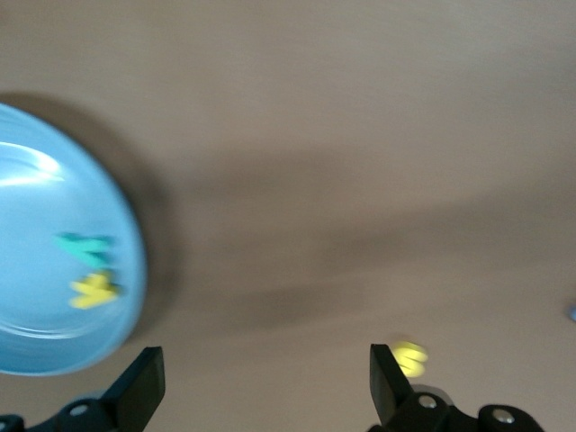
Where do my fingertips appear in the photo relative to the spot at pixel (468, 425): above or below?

Above

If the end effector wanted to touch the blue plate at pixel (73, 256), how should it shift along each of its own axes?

6 in to the left; 1 in up; 3 in forward

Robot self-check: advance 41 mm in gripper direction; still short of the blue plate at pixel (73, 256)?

Yes

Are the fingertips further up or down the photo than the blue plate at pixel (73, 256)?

Down

